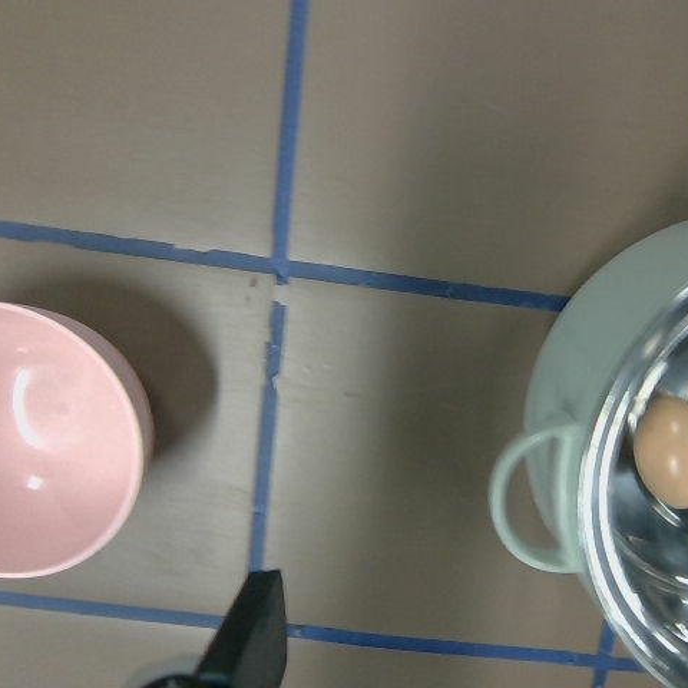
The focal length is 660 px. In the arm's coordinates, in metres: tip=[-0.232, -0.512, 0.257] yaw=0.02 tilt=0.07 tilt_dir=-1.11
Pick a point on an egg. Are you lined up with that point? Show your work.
Egg: pixel (677, 457)
Where the gripper would land: (438, 368)
Error right in the picture ≈ 0.124 m
Error up in the picture ≈ -0.034 m
Picture right, in the arm's axes = (cos(yaw), sin(yaw)) = (cos(0.02), sin(0.02)) = (1.000, 0.020)
Picture up, in the arm's axes = (-sin(yaw), cos(yaw)) = (-0.020, 1.000)
Move = error right · picture right + error up · picture up = 0.124 · (1.000, 0.020) + (-0.034) · (-0.020, 1.000) = (0.125, -0.032) m
New position = tip + move = (-0.232, -0.512) + (0.125, -0.032) = (-0.107, -0.544) m
Distance to move = √(0.125² + (-0.032)²) = 0.129 m
Lined up (within 0.02 m)? 0.129 ≥ 0.02, so no
